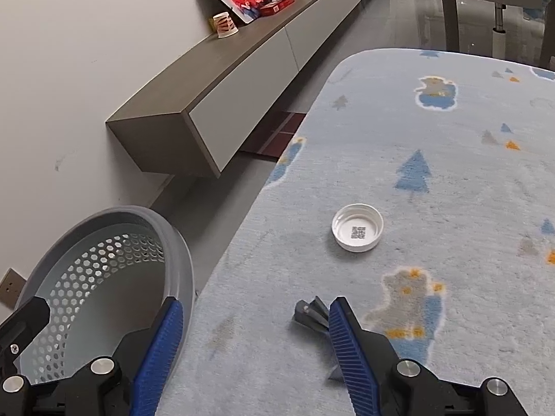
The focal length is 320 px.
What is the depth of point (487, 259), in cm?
18.8
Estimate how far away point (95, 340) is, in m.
0.405
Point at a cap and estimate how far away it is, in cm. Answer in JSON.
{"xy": [358, 226], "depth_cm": 24.4}
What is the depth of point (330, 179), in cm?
28.7
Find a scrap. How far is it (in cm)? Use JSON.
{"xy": [309, 314], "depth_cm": 19.7}
